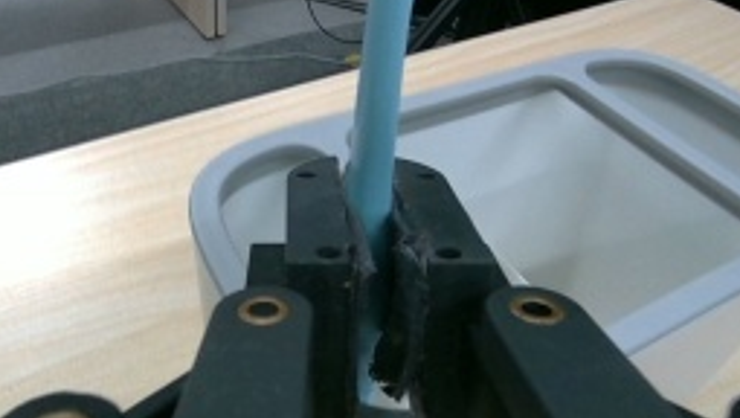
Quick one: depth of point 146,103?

about 137.7 cm

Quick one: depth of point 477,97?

about 16.8 cm

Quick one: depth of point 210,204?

about 12.2 cm

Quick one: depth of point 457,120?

about 16.9 cm

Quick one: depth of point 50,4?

about 164.1 cm

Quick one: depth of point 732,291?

about 11.0 cm

